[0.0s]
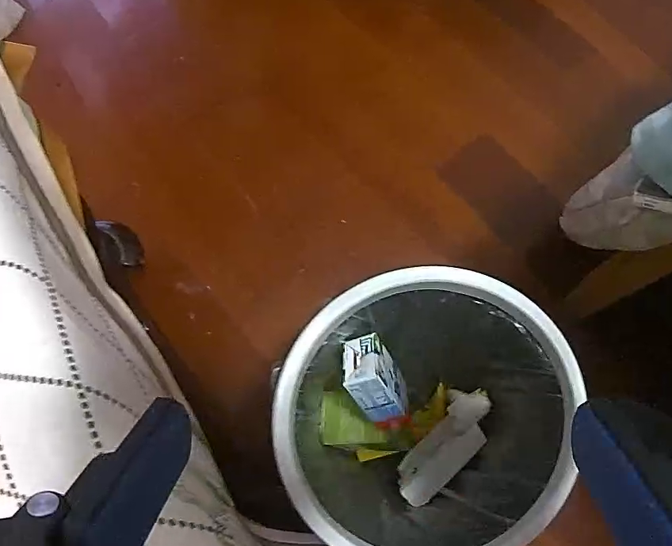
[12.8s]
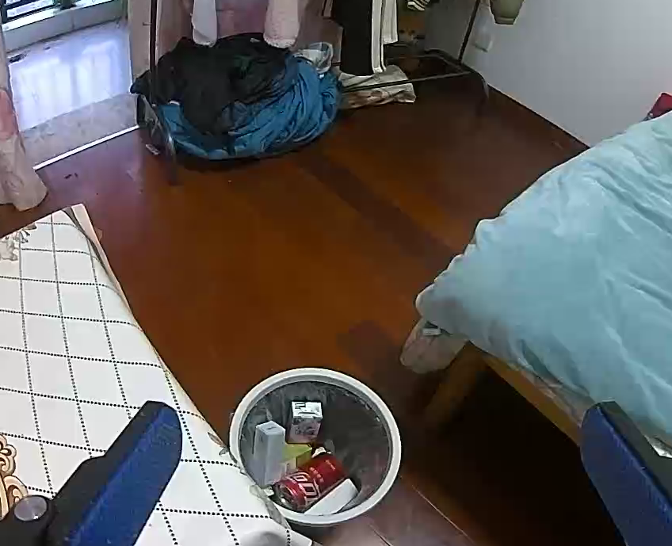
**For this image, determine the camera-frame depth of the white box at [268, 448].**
Approximately 72.8 cm.

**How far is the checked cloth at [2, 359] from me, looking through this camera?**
Approximately 49.2 cm.

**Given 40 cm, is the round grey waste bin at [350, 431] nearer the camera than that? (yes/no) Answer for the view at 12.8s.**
No.

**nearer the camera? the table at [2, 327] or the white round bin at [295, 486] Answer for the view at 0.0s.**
The table.

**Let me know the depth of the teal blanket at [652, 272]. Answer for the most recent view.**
Approximately 59.3 cm.

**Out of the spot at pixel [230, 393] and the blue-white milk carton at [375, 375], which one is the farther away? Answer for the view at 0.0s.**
The spot at pixel [230, 393].

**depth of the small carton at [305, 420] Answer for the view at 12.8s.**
Approximately 76.6 cm.

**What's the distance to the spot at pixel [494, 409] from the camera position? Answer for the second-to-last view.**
Approximately 48.6 cm.

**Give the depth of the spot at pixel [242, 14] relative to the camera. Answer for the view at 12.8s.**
Approximately 147.4 cm.

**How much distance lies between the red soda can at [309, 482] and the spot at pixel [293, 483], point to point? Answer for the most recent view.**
Approximately 2.7 cm.

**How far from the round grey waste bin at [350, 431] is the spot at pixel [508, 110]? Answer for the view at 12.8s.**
Approximately 175.7 cm.

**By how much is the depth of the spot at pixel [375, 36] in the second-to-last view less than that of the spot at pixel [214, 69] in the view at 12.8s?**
52.9 cm.

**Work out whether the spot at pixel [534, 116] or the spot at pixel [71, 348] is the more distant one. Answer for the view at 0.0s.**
The spot at pixel [534, 116].

